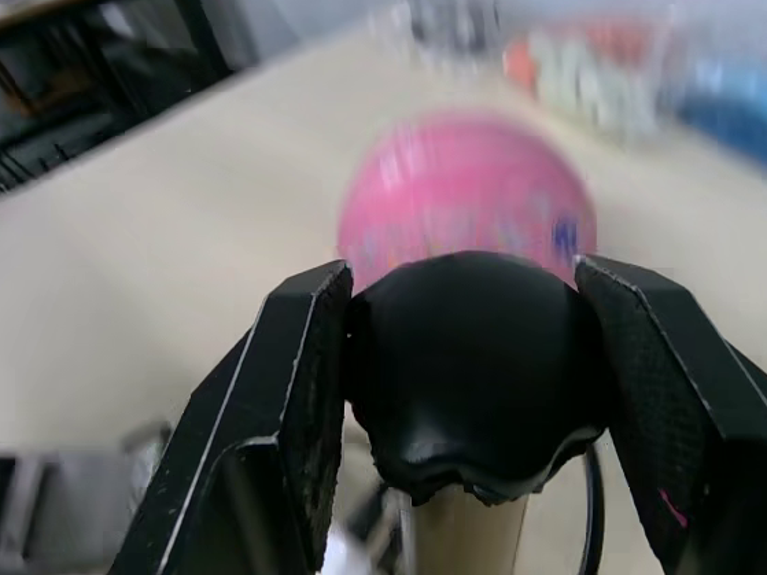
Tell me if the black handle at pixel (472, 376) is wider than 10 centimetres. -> No
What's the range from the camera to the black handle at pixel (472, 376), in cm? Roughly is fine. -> Looks like 7 centimetres.
